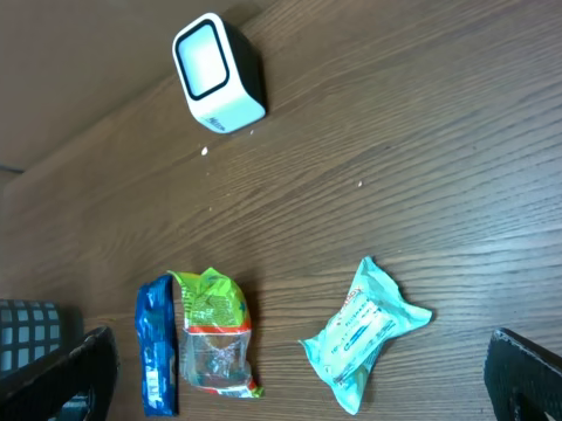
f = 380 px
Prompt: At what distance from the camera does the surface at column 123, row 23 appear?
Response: 548 mm.

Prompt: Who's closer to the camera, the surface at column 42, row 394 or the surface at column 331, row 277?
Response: The surface at column 42, row 394.

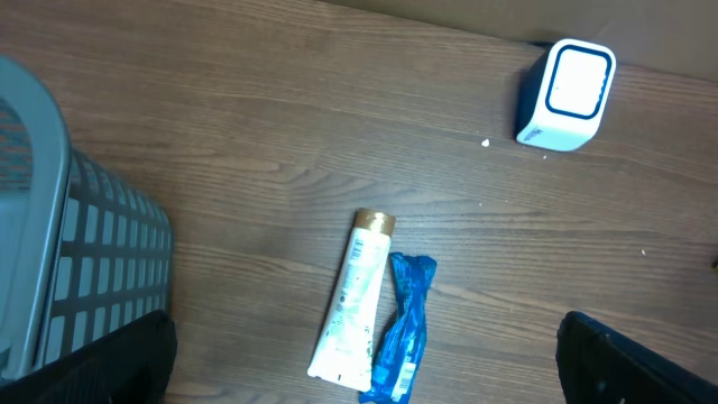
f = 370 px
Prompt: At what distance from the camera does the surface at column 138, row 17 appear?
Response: 507 mm.

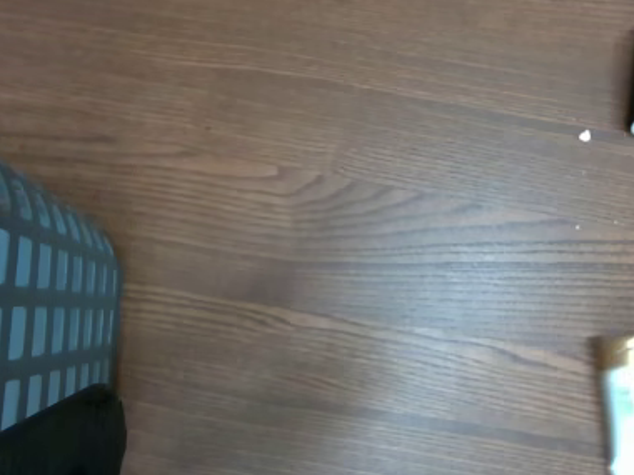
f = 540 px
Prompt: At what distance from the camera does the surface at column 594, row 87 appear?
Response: 488 mm.

